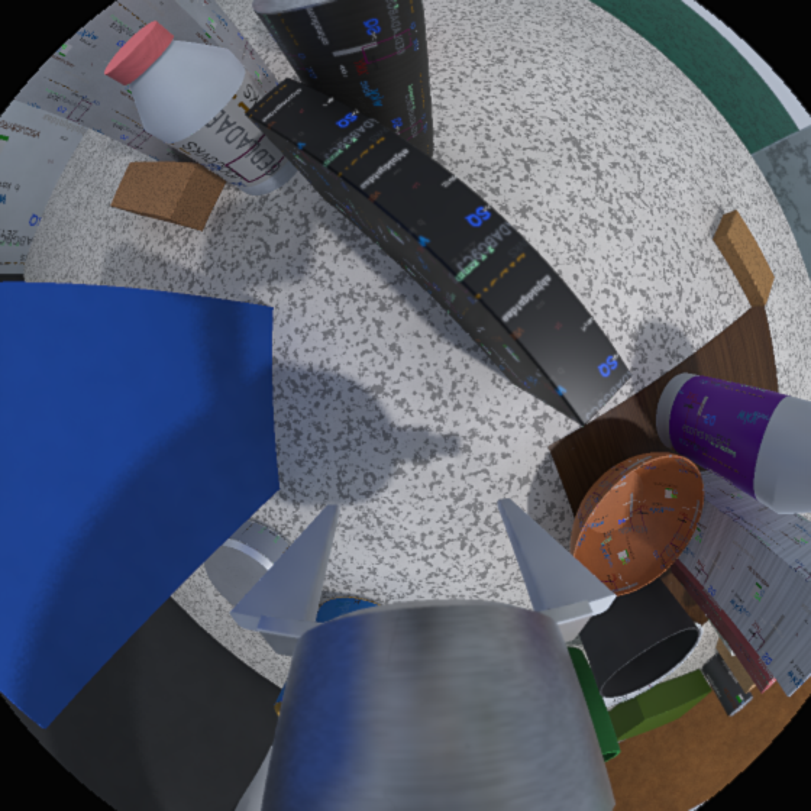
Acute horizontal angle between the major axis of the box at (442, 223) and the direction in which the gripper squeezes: 48°
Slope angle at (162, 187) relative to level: 0°
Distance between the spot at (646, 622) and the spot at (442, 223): 0.26 m
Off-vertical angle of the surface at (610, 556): 37°
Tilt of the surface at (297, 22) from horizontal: 90°
